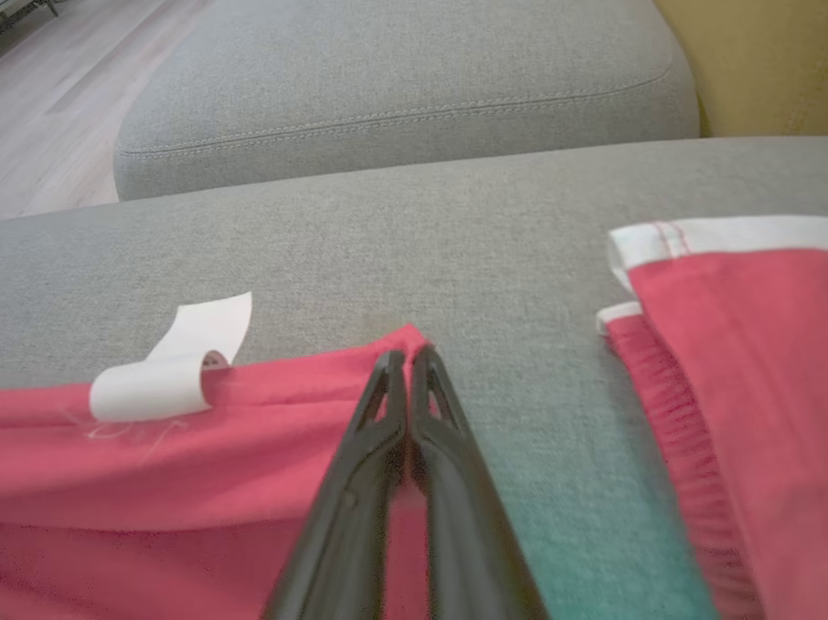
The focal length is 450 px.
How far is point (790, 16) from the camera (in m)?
0.28
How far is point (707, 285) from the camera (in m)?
0.11
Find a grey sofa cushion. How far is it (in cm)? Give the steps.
Pixel: (355, 66)
Edge pixels: (148, 85), (666, 28)
Size in pixels = sqrt((666 - 148)**2 + (85 - 28)**2) = 521 px
Actual size ~ 48.1 cm
Distance = focal length * actual size / size in pixels = 450 * 48.1 / 521 = 41.5 cm
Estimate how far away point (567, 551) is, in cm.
11.7
